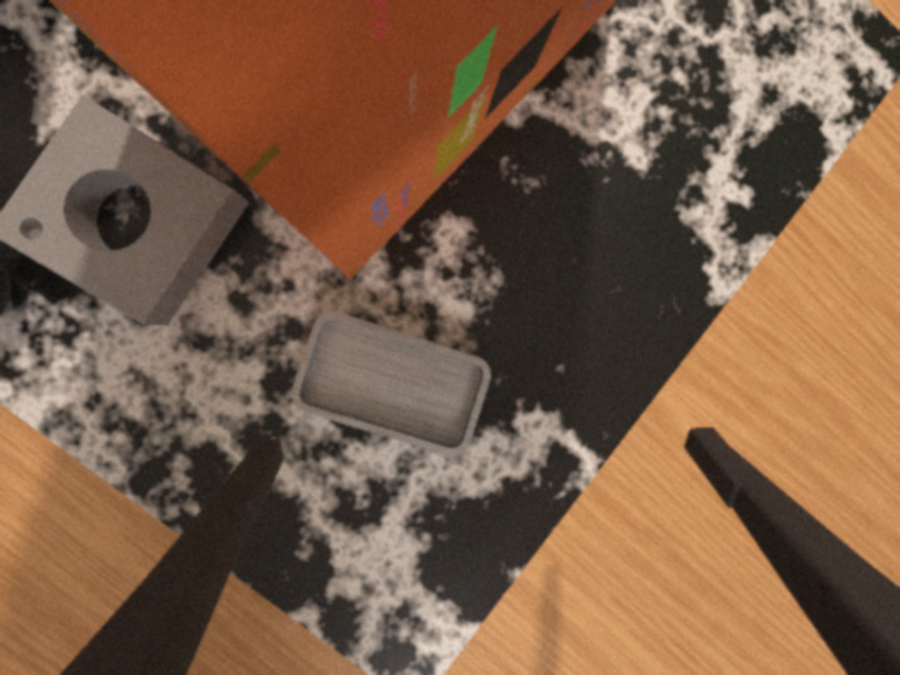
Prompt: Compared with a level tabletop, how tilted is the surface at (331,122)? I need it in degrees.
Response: 90°

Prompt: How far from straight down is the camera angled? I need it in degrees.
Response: 5°

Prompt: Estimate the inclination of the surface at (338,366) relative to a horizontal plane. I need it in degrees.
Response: 0°

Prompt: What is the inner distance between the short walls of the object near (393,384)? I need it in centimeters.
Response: 7 cm

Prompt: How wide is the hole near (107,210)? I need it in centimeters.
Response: 3 cm

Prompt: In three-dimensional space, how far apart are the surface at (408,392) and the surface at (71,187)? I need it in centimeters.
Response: 16 cm

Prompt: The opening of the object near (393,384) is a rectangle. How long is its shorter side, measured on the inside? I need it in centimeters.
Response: 4 cm

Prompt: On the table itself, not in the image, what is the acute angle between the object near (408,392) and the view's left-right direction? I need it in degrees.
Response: 18°

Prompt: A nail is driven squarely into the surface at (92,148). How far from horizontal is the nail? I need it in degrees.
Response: 90°

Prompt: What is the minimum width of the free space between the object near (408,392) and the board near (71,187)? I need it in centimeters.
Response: 5 cm

